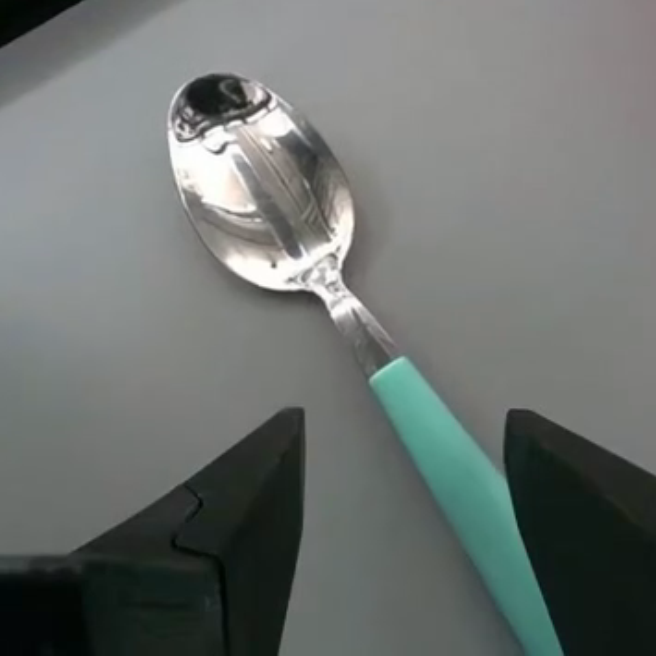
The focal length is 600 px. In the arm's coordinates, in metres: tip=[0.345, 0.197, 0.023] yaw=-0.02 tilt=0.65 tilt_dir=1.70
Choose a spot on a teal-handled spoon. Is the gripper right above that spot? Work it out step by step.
Teal-handled spoon: at (449, 461)
Where the gripper would land: (410, 442)
Gap right in the image ≈ 0.008 m
Gap up in the image ≈ -0.004 m
Image right, in the arm's axes = (cos(yaw), sin(yaw)) = (cos(-0.02), sin(-0.02)) = (1.000, -0.020)
Image up, in the arm's axes = (-sin(yaw), cos(yaw)) = (0.020, 1.000)
Move = gap right * image right + gap up * image up = 0.008 * (1.000, -0.020) + (-0.004) * (0.020, 1.000) = (0.008, -0.004) m
Goal = tip + move = (0.345, 0.197) + (0.008, -0.004) = (0.353, 0.193) m
Length of the move = sqrt(0.008^2 + (-0.004)^2) = 0.009 m
Lined up (within 0.02 m)? 0.009 < 0.02, so yes
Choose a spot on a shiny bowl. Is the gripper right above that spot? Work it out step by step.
Shiny bowl: at (259, 172)
Where the gripper would land: (410, 442)
Gap right in the image ≈ -0.033 m
Gap up in the image ≈ 0.063 m
Image right, in the arm's axes = (cos(yaw), sin(yaw)) = (cos(-0.02), sin(-0.02)) = (1.000, -0.020)
Image up, in the arm's axes = (-sin(yaw), cos(yaw)) = (0.020, 1.000)
Move = gap right * image right + gap up * image up = -0.033 * (1.000, -0.020) + 0.063 * (0.020, 1.000) = (-0.032, 0.064) m
Goal = tip + move = (0.345, 0.197) + (-0.032, 0.064) = (0.313, 0.261) m
Length of the move = sqrt((-0.032)^2 + 0.064^2) = 0.072 m
Lined up (within 0.02 m)? 0.072 >= 0.02, so no
